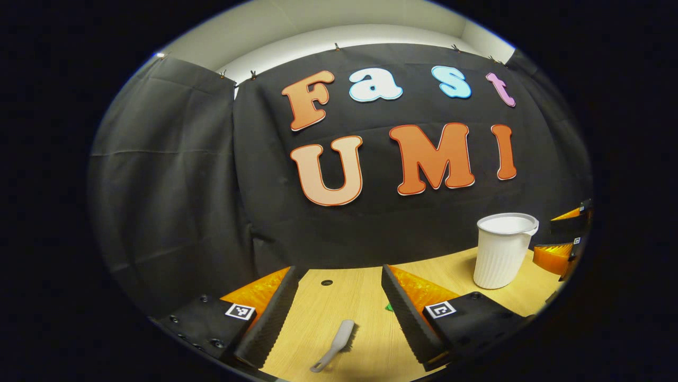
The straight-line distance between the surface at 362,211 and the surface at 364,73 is 31.2 inches.
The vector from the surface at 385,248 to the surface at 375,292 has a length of 9.8 inches.
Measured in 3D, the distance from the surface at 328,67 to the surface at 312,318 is 50.6 inches.
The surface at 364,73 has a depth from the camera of 25.8 inches.
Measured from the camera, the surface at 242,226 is 26.9 inches away.
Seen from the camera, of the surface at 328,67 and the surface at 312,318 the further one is the surface at 328,67.
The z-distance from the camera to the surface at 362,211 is 28.4 inches.
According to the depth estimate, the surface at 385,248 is 28.7 inches from the camera.
